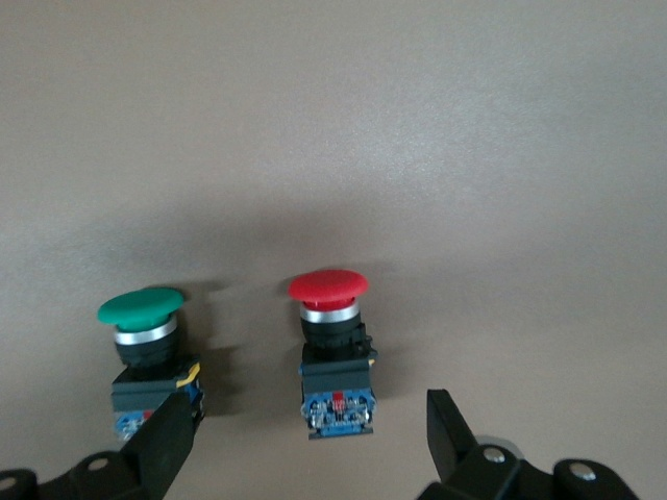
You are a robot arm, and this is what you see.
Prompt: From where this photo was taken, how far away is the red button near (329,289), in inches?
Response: 7.6 in

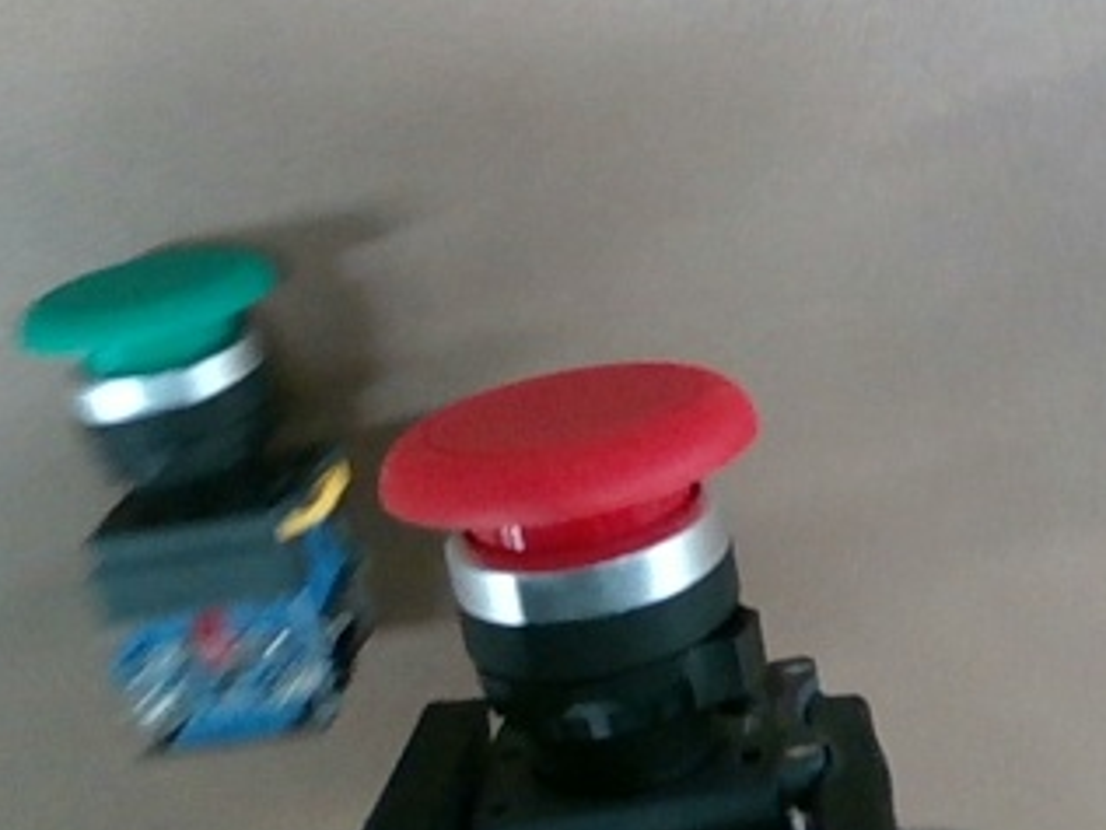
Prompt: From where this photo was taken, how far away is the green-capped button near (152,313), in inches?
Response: 8.3 in

